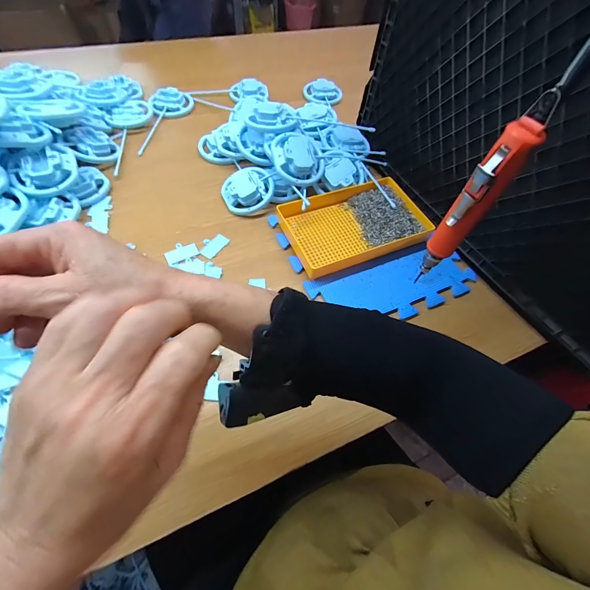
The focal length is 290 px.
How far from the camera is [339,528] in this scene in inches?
12.23

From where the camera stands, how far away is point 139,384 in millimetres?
122

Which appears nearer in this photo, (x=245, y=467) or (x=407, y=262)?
(x=245, y=467)

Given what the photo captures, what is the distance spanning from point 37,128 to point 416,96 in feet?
2.155

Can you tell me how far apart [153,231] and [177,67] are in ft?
4.123

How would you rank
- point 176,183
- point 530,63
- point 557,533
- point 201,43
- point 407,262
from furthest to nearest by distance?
1. point 201,43
2. point 176,183
3. point 407,262
4. point 530,63
5. point 557,533

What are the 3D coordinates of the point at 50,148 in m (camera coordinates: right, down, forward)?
(-0.419, -0.251, 0.505)

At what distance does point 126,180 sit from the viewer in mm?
592

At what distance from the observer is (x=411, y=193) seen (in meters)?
0.591

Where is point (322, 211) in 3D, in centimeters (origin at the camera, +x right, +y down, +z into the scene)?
(5.3, -15.8, 56.1)

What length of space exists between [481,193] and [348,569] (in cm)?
38.8

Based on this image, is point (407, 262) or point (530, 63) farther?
point (407, 262)

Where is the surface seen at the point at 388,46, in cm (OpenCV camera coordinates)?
(16.6, -44.1, 52.3)

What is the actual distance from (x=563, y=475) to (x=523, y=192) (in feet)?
1.267

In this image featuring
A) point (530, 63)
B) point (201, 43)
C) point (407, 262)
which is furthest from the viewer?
point (201, 43)

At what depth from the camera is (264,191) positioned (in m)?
0.554

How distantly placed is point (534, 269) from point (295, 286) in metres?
0.356

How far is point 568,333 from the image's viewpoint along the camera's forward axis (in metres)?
0.439

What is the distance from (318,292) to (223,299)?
0.291 m

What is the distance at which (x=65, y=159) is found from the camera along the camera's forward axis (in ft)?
1.673

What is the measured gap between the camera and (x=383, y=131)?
1.989ft

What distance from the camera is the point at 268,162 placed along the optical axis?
1.911 ft
